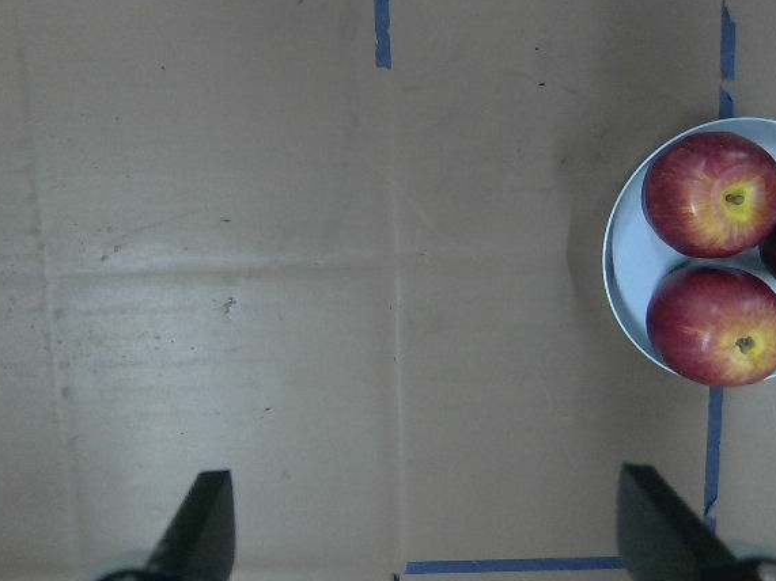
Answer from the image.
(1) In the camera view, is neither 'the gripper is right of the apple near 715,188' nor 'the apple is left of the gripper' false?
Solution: no
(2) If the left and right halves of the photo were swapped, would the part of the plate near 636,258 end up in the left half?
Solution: yes
